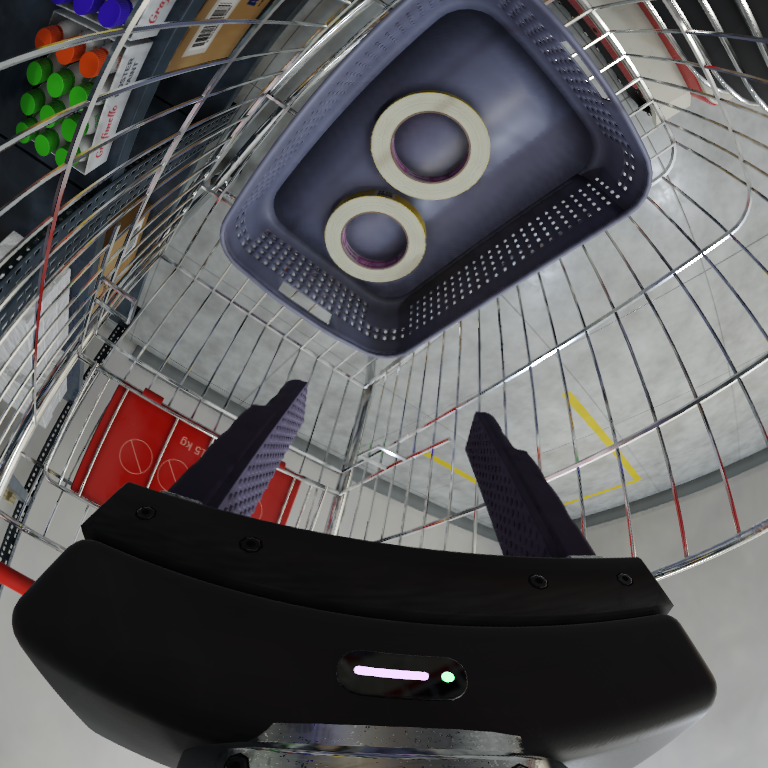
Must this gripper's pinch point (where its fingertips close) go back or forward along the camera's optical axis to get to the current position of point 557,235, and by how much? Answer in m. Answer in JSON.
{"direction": "forward", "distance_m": 0.135}

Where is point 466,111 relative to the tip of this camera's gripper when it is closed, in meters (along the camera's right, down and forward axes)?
(0.075, -0.273, 0.084)

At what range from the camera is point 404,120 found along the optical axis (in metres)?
0.31

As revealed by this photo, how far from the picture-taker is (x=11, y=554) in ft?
2.17

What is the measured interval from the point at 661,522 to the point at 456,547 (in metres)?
1.39

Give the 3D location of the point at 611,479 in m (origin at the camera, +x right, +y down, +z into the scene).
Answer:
(1.319, 0.554, 1.913)

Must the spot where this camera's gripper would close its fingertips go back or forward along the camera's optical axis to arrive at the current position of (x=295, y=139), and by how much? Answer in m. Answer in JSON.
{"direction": "forward", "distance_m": 0.103}

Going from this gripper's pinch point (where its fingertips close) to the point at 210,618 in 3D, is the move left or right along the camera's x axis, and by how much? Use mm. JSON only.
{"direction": "left", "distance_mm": 29}

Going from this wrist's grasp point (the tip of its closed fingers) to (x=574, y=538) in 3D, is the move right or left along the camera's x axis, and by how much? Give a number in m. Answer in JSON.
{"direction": "right", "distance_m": 0.056}

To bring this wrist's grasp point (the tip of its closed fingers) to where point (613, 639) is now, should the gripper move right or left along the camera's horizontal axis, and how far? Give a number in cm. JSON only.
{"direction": "right", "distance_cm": 4.0}

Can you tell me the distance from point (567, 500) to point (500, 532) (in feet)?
7.97

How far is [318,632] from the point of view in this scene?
50 millimetres

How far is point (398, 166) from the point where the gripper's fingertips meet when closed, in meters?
0.28

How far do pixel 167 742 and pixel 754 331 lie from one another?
67.67 inches

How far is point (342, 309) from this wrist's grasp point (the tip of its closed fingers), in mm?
294

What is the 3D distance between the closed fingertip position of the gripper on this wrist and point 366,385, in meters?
0.47

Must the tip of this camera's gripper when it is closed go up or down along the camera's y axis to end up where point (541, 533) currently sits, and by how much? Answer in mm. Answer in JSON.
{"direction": "down", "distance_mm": 27}

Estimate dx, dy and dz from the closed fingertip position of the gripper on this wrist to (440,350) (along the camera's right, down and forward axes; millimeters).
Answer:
(190, -132, 1089)

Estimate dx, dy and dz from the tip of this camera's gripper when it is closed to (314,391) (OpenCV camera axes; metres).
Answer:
(-0.290, 0.013, 1.364)

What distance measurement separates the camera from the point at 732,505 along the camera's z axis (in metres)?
0.17
